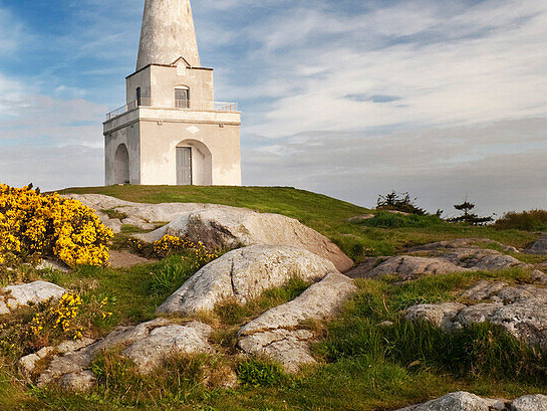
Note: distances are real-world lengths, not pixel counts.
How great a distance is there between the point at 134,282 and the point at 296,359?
16.0 ft

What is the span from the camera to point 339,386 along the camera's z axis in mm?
8131

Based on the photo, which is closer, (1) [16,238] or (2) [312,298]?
(2) [312,298]

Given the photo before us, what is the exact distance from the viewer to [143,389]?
302 inches

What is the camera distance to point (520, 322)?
28.9ft

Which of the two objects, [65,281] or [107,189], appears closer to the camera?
[65,281]

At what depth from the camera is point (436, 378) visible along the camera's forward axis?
8353 mm

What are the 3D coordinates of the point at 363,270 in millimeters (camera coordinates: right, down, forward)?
(1834, 1335, 14067)

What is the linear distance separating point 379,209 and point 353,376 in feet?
84.8

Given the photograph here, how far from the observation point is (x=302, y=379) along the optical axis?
27.3ft

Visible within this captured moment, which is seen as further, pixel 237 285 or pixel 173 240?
pixel 173 240

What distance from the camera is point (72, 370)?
8212 mm

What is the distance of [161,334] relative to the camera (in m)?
8.79

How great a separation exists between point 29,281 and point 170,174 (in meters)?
25.8

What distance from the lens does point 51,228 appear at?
13534 millimetres

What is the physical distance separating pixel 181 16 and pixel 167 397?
33682 mm

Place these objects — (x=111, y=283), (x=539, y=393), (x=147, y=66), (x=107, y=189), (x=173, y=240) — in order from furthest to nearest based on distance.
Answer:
1. (x=147, y=66)
2. (x=107, y=189)
3. (x=173, y=240)
4. (x=111, y=283)
5. (x=539, y=393)

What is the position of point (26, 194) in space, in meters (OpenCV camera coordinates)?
(-5.69, -0.23, 14.28)

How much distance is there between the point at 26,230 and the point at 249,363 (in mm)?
6969

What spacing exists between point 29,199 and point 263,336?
24.5 ft

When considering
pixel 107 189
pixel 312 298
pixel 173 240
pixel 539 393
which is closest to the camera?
pixel 539 393

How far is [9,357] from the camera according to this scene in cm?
802

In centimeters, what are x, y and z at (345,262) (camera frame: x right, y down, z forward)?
(159, 127, 1525)
